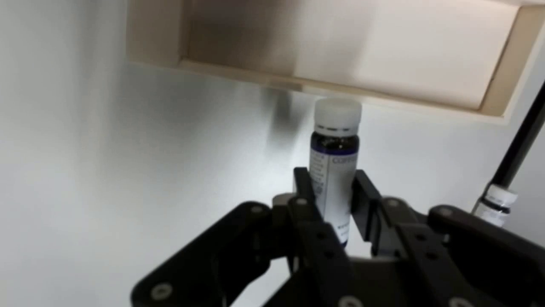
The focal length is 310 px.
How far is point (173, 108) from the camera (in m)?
0.24
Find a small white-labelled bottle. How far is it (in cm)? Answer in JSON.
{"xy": [337, 112], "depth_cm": 15.0}
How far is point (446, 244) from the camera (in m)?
0.12
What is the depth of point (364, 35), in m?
0.23
